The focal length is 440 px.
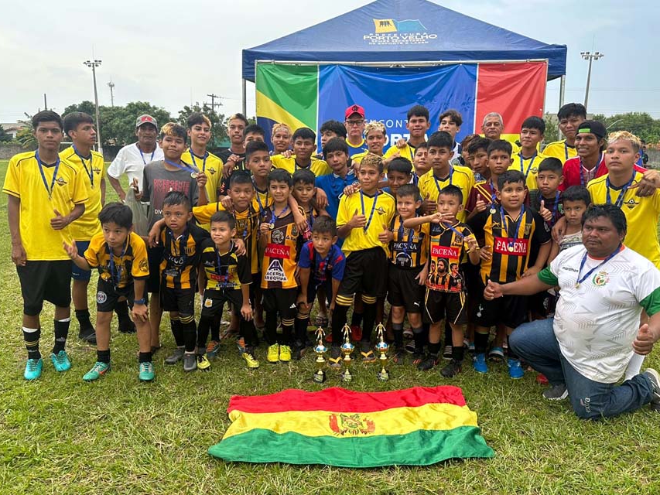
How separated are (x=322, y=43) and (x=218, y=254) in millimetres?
5197

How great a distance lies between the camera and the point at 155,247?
13.3 ft

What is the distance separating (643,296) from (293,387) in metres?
2.75

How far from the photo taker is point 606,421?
10.6 ft

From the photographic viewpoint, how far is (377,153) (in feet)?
16.0

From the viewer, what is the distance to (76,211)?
13.1ft

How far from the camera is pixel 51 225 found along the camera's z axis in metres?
3.76

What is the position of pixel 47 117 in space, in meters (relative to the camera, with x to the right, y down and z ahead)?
(-2.44, -1.13, 3.74)

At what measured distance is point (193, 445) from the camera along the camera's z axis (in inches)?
115

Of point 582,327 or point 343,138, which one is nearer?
point 582,327

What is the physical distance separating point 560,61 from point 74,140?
23.4 feet

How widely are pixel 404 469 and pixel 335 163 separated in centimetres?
288

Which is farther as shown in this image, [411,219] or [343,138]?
[343,138]

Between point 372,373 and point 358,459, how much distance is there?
1.26m

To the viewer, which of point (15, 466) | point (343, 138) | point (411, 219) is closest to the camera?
point (15, 466)

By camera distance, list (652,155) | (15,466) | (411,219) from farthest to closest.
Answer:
(652,155)
(411,219)
(15,466)

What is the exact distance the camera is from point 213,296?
4.06 metres

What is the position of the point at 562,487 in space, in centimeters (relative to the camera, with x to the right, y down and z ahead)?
(139, 144, 261)

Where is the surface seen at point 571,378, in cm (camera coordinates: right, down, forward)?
(187, 102, 340)

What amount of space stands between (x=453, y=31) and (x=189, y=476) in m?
7.81

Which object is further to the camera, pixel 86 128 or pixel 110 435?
pixel 86 128

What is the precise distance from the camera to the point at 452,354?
13.8 ft

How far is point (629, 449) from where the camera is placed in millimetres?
2950
